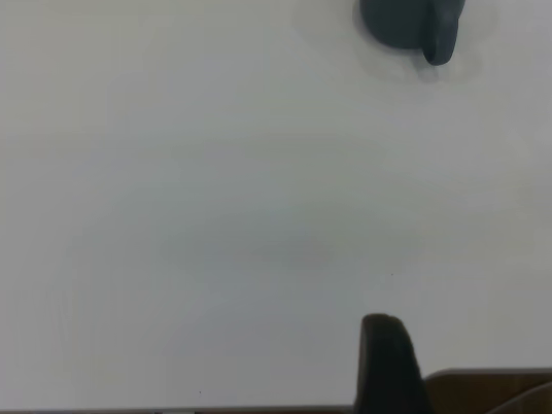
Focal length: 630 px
Question: Can you tell how far the point at (361, 66) is from the camera, in cm? A rough figure will do.
Answer: 57 cm

Question: Can you tell how far the point at (548, 197) is from the camera, in cm? A rough figure will do.
Answer: 51 cm

Question: Can you tell how far the point at (326, 406) is from the camera, in cm? A rough figure will do.
Answer: 9 cm

